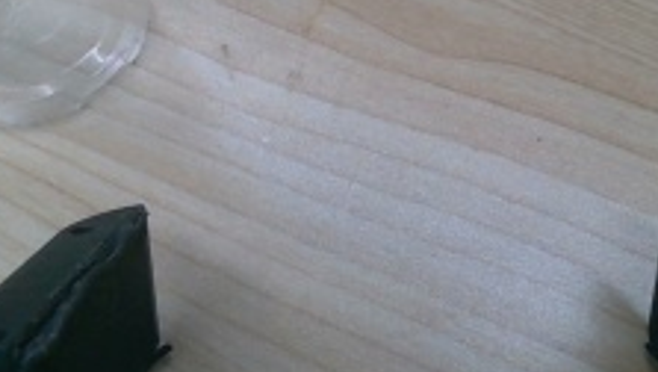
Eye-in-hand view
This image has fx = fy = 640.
**How far from the camera would you say the surface at (x=615, y=131) is? (in inches) Return JSON.**
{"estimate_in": 5}

**Work out how far the surface at (x=638, y=240) is from the camera's viewpoint. (in inches) Return JSON.**
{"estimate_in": 4}

**From the surface at (x=615, y=131), how far is the surface at (x=213, y=187)? (in inches) Return JSON.**
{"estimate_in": 3}

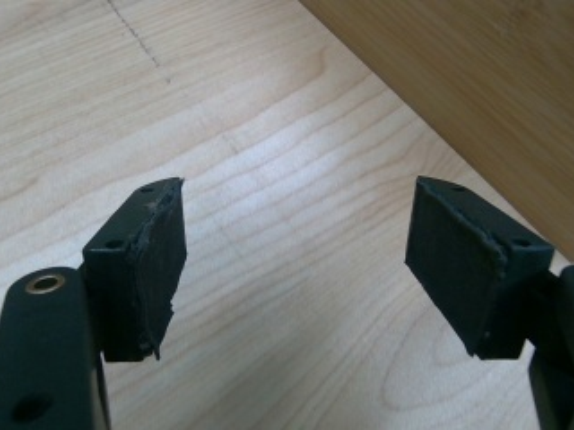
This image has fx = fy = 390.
**How far from the camera would you say the surface at (x=390, y=412) is? (in inches) Return JSON.**
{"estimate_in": 5}

**Work out how far the surface at (x=487, y=61) is from the camera's viewpoint. (in inches) Return JSON.**
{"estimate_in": 5}

**From the surface at (x=255, y=396), how far is the surface at (x=487, y=61)? (in inches) Return JSON.**
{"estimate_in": 5}

